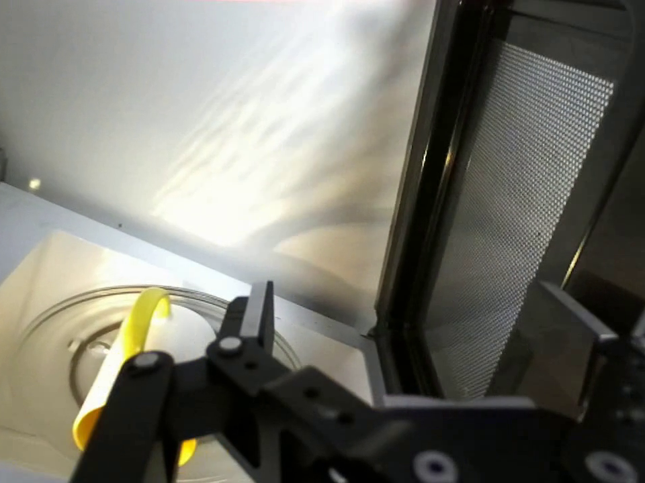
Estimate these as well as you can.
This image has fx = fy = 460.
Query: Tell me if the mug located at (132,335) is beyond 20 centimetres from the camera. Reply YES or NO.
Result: YES
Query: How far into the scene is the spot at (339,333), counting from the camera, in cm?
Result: 42.6 centimetres, roughly.
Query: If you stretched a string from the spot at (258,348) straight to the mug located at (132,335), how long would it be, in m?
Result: The distance is about 0.207 metres.
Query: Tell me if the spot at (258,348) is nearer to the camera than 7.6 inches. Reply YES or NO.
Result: YES
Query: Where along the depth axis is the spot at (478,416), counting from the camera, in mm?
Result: Approximately 90 millimetres.
